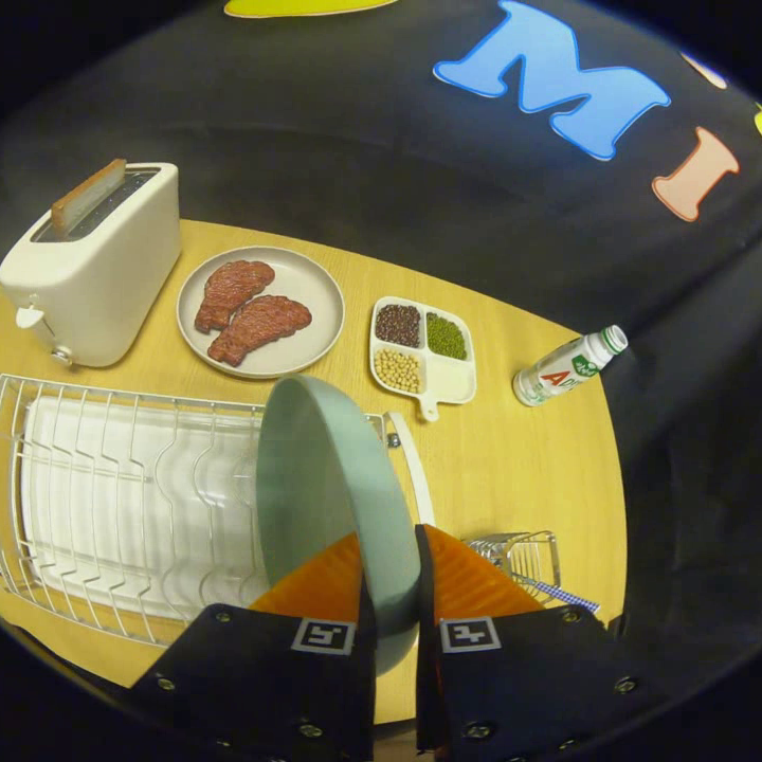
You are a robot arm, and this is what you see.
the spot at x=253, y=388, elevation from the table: 0 cm.
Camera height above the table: 35 cm.
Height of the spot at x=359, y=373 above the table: 0 cm.
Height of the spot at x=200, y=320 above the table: 2 cm.
